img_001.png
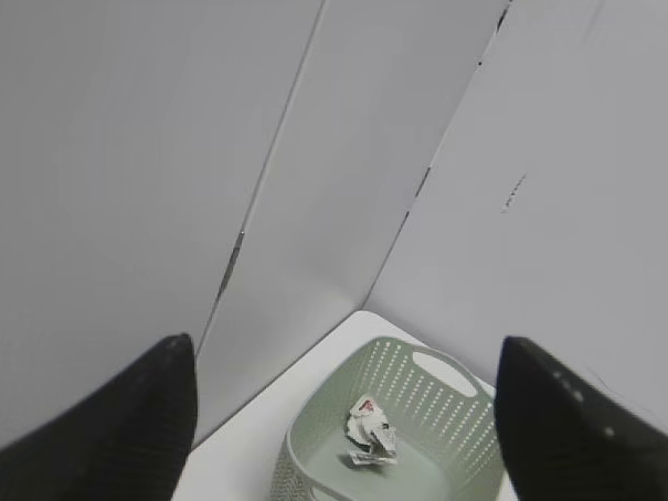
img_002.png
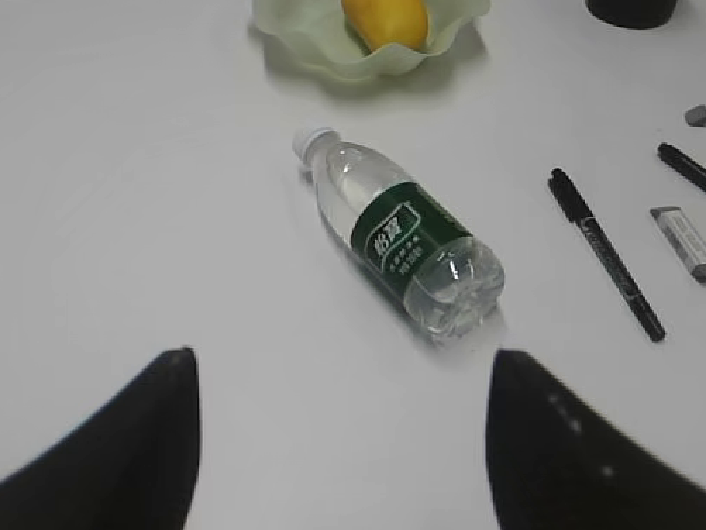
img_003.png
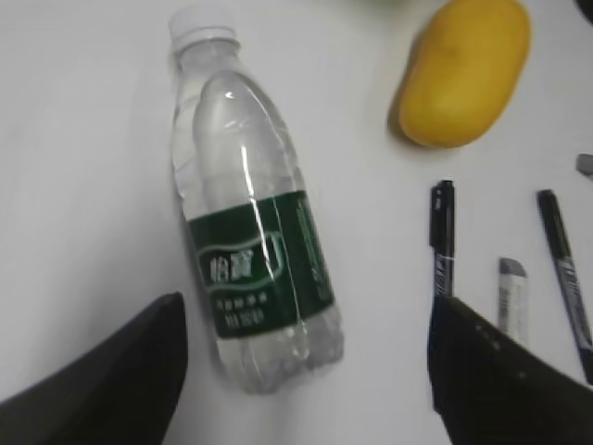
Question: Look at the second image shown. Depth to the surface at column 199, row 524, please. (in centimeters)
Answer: 34.3

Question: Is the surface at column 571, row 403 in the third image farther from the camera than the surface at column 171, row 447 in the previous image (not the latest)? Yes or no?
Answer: no

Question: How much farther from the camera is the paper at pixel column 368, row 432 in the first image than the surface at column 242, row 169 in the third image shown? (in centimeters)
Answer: 31.6

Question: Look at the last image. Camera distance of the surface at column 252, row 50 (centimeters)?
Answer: 25.9

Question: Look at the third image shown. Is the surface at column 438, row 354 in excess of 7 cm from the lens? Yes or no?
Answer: yes

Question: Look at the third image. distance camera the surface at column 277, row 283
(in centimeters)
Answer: 19.2

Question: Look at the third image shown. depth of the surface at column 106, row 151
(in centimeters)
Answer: 22.3

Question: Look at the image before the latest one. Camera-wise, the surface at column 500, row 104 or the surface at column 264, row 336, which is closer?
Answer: surface at column 264, row 336

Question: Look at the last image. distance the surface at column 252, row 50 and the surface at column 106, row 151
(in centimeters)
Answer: 9.8

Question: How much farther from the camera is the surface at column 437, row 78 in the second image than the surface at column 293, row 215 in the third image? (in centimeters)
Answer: 37.4

